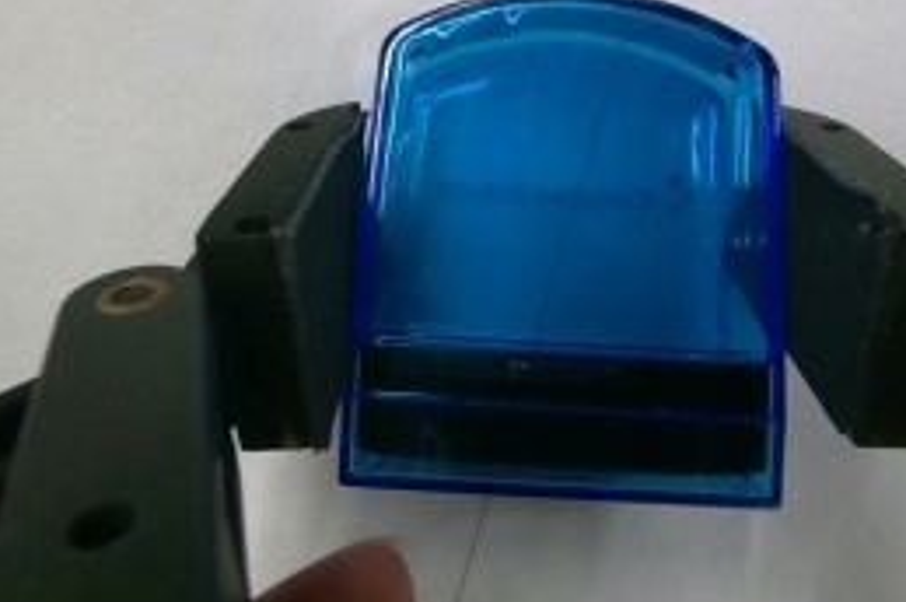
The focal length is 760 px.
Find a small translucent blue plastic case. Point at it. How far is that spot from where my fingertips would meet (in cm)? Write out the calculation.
Where the fingertips would meet: pixel (541, 205), depth ≈ 10.8 cm
Small translucent blue plastic case: pixel (571, 295), depth ≈ 8.4 cm
Ahead = object depth − fingertip depth = 8.4 − 10.8 = -2.4 cm
Right of the fingertips ≈ 0.2 cm
Down from the fingertips ≈ 1.1 cm
Straight-line distance = √(ahead² + right² + down²) = √((-2.4)² + 0.2² + 1.1²) = 2.6 cm
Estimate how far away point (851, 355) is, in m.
0.079
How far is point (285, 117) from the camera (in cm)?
10.8
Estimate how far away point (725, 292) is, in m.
0.086
